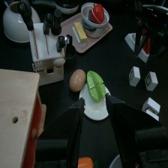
the egg located at [77, 79] breadth (mm): 41
depth to the white plate located at [95, 110] (mm): 333
straight-line distance the egg located at [77, 79] to the white plate located at [95, 110] (mm): 83
